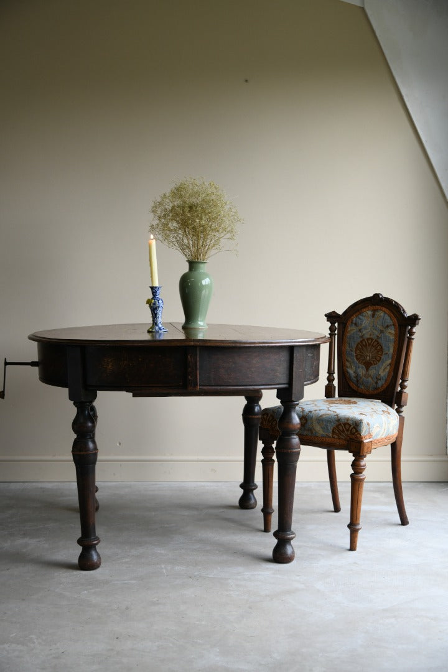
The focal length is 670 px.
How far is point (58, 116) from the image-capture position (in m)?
3.50

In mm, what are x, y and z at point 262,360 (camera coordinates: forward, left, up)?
(2275, -130, -83)

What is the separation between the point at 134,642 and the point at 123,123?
2.59 metres

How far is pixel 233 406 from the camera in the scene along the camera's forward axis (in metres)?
3.60

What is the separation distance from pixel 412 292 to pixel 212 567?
1944 mm

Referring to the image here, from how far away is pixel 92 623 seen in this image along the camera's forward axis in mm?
1948

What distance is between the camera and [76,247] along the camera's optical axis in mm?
3541

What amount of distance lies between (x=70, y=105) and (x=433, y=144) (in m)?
1.93

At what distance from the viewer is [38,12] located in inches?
136

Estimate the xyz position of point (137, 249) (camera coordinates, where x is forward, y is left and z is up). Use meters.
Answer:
(3.55, 0.46, 0.46)

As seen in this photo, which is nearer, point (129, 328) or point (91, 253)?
point (129, 328)

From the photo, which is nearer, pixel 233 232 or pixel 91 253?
pixel 233 232

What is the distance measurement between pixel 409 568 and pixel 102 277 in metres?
2.08

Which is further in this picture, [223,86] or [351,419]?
[223,86]

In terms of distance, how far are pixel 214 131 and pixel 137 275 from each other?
86 cm

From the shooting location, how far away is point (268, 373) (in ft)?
7.51

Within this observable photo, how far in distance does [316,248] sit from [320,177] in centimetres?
38

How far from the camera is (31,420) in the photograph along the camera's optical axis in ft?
11.6

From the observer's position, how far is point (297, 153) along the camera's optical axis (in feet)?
11.7

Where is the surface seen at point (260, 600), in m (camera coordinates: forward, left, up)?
(2.11, -0.11, -0.83)

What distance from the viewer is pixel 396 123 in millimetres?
3588
